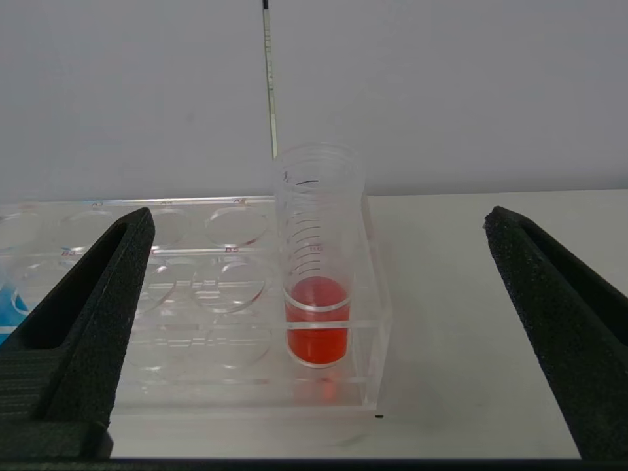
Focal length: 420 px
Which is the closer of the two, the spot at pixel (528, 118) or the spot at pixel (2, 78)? spot at pixel (2, 78)
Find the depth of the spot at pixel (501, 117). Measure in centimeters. 31.4
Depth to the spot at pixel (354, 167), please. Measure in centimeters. 33.5
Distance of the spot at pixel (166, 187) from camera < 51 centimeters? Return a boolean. true
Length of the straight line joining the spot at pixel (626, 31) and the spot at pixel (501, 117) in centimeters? 8.4
